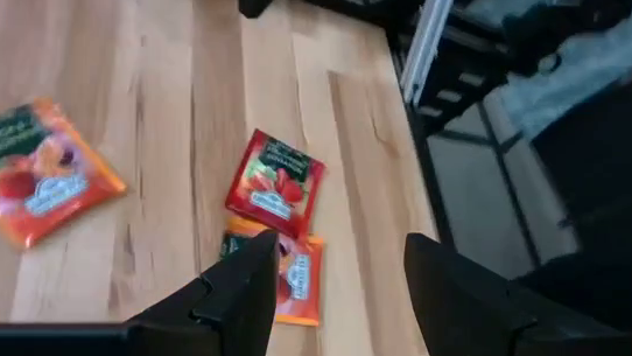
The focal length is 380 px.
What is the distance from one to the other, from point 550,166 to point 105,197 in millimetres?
2275

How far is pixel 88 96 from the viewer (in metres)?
0.258

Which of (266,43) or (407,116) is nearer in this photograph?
(266,43)

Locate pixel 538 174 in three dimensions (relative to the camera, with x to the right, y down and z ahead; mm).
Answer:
(1239, -19, 2092)

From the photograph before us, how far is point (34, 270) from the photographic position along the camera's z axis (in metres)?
0.203

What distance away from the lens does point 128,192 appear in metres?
0.245

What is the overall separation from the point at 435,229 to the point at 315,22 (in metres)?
0.250

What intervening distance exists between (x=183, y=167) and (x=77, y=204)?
0.071 meters

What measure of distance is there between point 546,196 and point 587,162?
26.3 cm

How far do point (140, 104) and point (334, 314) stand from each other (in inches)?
8.20

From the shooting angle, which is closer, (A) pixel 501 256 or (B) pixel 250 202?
(B) pixel 250 202

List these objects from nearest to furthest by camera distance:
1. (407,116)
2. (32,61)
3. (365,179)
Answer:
(32,61)
(365,179)
(407,116)

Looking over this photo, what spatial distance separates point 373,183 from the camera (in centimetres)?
35.0

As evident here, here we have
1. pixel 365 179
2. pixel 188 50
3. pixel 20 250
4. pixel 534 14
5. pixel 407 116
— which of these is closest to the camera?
pixel 20 250

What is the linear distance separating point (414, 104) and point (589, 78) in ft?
6.243

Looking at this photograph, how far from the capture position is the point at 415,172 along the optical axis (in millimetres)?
384

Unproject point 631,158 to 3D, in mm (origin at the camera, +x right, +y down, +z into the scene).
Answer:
(1442, -90, 1708)

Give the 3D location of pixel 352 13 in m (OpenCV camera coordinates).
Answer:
(0.043, -0.191, 0.441)

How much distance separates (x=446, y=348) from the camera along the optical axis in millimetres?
81

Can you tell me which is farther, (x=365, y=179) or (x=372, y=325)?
(x=365, y=179)

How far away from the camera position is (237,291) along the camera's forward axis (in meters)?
0.068

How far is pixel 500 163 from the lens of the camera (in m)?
1.973

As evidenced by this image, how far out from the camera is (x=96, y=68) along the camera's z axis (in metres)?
0.270
